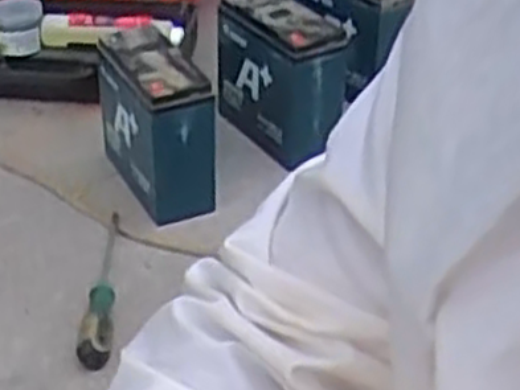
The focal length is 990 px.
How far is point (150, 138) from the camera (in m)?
1.156
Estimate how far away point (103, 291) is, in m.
1.022
